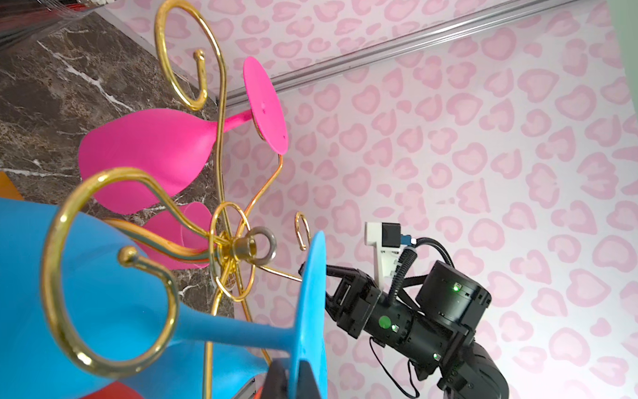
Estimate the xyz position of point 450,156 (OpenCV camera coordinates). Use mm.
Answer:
(312, -96, 790)

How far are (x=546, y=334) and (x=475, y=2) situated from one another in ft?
2.287

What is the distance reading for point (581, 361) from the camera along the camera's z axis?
2.327 feet

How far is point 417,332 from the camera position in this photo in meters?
0.415

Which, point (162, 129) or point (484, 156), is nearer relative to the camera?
point (162, 129)

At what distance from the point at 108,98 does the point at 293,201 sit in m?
0.494

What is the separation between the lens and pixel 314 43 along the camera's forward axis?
29.78 inches

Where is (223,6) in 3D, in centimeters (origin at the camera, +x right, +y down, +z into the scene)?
(-18.9, -35.2, 59.5)

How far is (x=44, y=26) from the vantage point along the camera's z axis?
0.981ft

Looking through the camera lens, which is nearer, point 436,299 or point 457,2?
point 436,299

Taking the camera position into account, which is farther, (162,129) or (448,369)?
(448,369)

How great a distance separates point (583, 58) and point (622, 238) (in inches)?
14.45

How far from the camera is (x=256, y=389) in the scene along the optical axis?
0.830 meters

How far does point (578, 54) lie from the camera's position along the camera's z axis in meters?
0.751

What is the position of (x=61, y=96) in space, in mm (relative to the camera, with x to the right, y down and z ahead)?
(-366, -136, 408)

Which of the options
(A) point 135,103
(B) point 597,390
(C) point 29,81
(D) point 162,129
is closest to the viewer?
(D) point 162,129

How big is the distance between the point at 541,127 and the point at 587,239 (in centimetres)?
24.2

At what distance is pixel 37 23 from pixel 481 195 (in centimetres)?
83.3

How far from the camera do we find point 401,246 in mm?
444

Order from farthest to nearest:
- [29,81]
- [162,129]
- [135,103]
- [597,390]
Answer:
[597,390]
[135,103]
[29,81]
[162,129]

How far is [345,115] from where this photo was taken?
84.9cm

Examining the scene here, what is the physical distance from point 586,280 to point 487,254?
0.186m

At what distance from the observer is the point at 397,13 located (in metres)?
0.719
